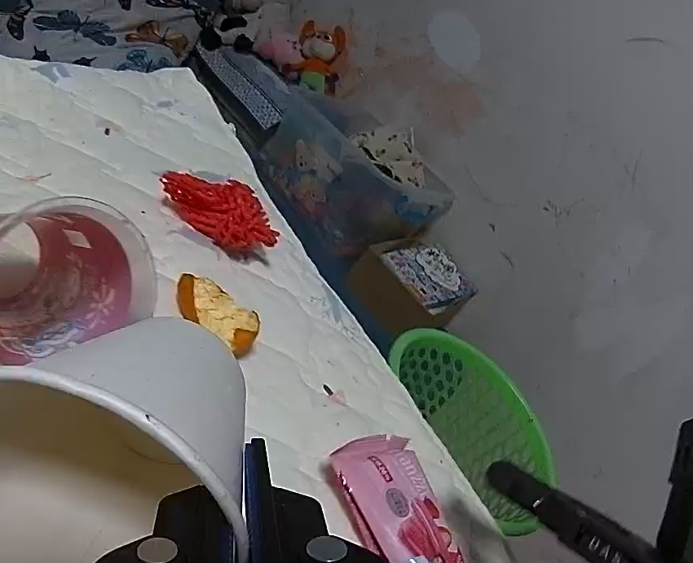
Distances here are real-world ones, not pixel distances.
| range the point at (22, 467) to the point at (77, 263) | 16 cm. |
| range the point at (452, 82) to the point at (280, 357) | 114 cm. |
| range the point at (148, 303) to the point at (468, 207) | 113 cm. |
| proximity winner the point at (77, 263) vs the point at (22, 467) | The point at (22, 467). |
